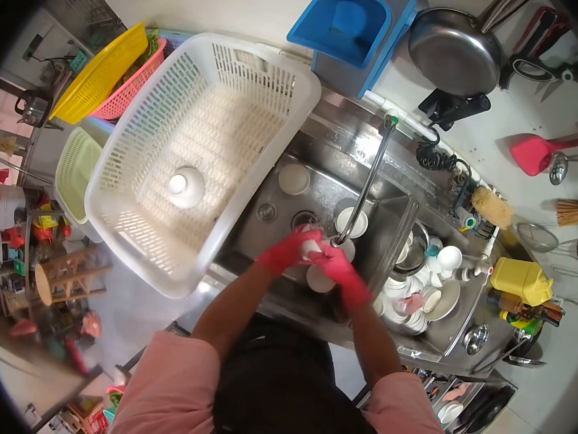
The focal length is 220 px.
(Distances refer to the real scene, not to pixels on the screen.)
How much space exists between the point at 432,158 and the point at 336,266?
338mm

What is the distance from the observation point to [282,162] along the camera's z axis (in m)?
0.857

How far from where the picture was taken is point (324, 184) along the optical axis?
85.9cm

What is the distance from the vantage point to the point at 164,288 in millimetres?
376

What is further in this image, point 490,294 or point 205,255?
point 490,294

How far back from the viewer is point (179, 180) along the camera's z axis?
1.659 ft

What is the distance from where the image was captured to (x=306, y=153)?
33.07 inches

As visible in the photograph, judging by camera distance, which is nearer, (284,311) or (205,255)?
(205,255)

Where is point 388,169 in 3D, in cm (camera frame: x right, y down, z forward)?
(29.7, -14.6, 60.7)

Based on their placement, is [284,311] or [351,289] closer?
[351,289]

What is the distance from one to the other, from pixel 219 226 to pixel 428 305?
34.66 inches

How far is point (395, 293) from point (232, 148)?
781 mm

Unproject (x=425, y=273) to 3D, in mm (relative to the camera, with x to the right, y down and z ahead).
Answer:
(566, 235, 776)

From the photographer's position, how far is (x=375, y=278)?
1.963ft

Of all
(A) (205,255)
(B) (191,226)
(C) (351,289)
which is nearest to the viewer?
(A) (205,255)

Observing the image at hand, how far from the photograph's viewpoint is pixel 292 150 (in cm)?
86.9

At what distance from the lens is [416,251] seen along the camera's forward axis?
31.43 inches

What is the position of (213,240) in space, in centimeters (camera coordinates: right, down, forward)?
(-13.7, 4.3, 38.5)

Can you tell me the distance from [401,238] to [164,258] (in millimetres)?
656

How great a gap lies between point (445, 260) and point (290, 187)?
68.5cm

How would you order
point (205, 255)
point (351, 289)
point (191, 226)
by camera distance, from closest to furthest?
point (205, 255) → point (351, 289) → point (191, 226)

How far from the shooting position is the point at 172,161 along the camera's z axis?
57.2cm

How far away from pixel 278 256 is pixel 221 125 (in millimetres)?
393
